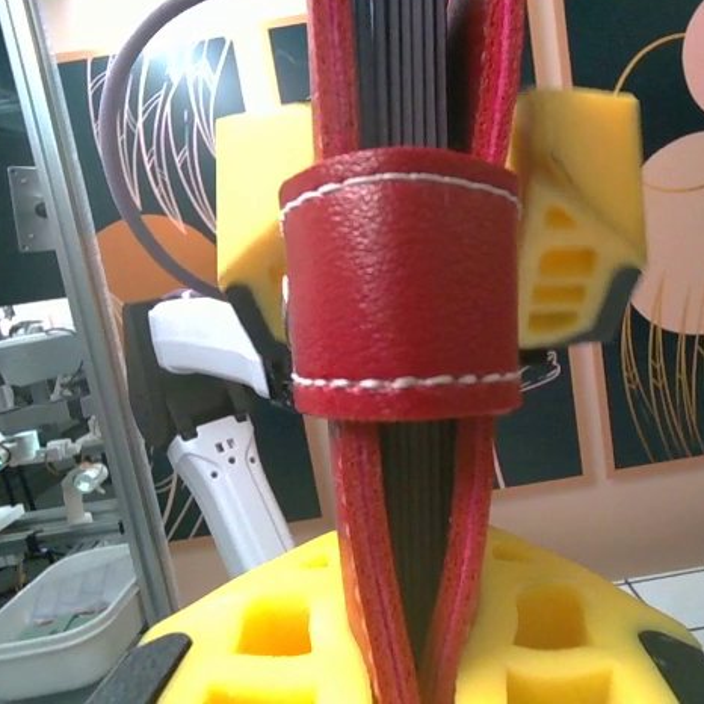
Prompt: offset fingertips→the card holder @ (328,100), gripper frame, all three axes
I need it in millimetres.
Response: left: 9 millimeters, up: 68 millimeters, forward: 0 millimeters

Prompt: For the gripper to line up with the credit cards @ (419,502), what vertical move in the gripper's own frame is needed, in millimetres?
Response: up: 28 millimeters

